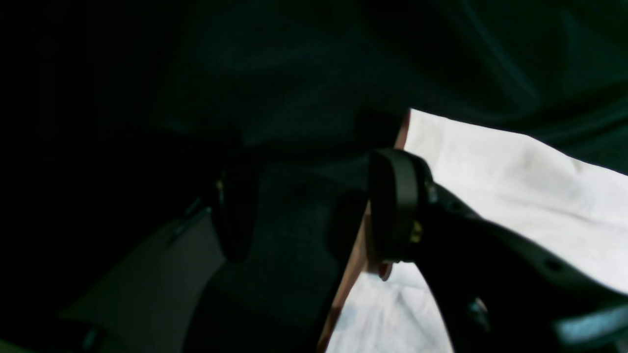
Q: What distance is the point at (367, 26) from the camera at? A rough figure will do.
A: Somewhere near 7 inches.
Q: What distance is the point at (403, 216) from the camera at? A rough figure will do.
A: Somewhere near 3 inches.
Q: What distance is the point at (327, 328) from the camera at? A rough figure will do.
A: Somewhere near 7 inches.
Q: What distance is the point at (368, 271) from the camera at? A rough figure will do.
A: Somewhere near 7 inches.
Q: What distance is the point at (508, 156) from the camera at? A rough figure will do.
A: Somewhere near 7 inches.
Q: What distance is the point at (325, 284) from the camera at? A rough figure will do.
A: Somewhere near 7 inches.
